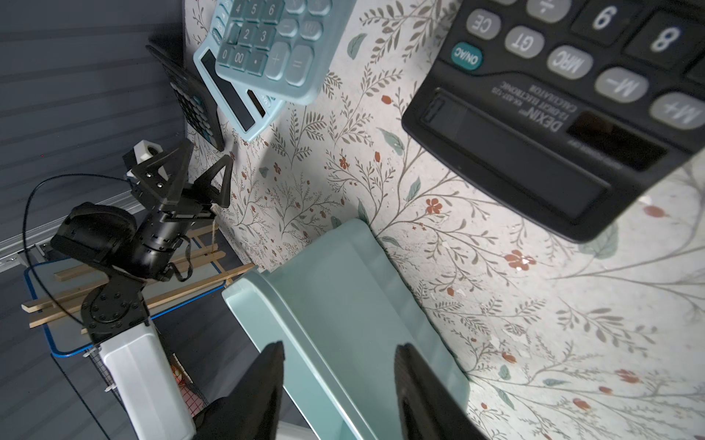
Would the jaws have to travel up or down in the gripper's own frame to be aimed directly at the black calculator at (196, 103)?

Up.

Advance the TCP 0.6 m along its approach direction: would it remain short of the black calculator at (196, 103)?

No.

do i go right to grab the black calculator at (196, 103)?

No.

